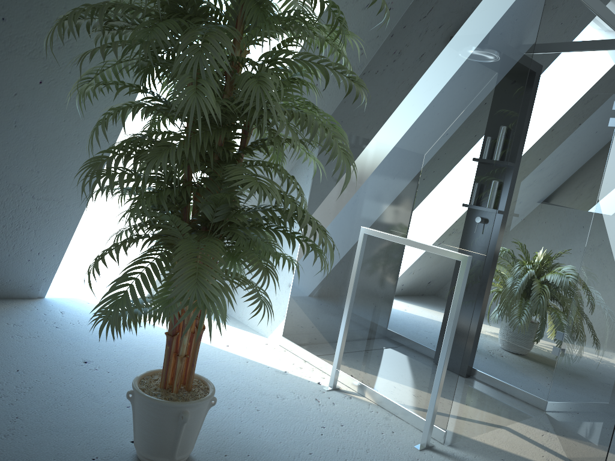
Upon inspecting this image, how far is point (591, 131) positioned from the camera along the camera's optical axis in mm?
2975

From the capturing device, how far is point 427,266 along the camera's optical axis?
2525mm

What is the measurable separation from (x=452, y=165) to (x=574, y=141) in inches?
41.5

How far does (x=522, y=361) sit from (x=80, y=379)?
7.96ft

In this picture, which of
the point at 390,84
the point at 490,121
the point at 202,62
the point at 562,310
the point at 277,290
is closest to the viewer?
the point at 202,62

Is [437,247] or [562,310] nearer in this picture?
[437,247]

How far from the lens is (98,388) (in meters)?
2.28

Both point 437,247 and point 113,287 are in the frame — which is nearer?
point 113,287

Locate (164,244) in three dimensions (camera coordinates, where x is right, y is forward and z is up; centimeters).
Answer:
(-47, 174, -4)

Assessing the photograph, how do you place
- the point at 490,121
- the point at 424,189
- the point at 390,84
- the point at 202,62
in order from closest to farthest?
the point at 202,62, the point at 490,121, the point at 424,189, the point at 390,84

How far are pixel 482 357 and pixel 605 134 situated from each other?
1499 mm

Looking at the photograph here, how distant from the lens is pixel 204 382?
6.39 feet

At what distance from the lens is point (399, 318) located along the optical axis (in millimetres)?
2625

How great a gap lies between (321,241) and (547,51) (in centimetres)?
245

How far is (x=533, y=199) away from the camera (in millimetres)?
3199

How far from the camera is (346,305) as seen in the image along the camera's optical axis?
2724 mm

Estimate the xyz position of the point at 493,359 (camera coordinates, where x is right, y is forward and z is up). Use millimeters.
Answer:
(1158, 3307, -800)

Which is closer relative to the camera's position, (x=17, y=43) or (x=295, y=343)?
(x=17, y=43)

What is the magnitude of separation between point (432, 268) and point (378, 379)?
0.65 metres

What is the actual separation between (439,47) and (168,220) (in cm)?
166

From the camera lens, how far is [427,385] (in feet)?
8.12

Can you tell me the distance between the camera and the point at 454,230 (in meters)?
2.43

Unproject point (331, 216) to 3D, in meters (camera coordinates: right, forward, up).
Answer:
(0.14, 3.04, 0.08)
